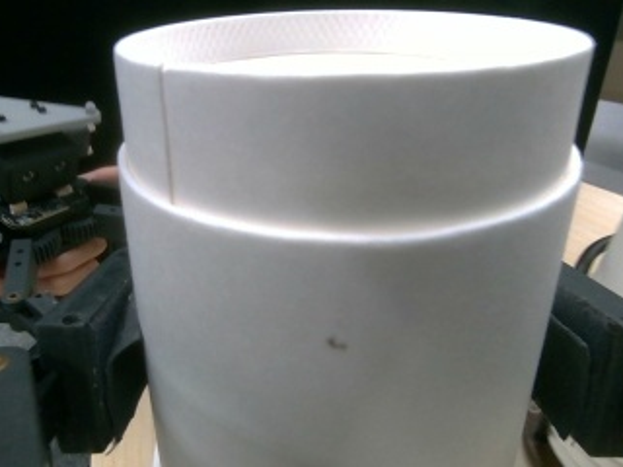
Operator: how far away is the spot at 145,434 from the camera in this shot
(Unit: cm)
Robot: 29.3 cm
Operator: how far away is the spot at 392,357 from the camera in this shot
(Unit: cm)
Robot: 4.9 cm
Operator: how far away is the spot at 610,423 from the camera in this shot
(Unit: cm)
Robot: 7.1 cm
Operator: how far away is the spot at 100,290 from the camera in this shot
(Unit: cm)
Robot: 7.1 cm
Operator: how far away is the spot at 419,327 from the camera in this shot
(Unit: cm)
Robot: 4.8 cm
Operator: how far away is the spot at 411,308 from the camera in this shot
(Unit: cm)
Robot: 4.7 cm
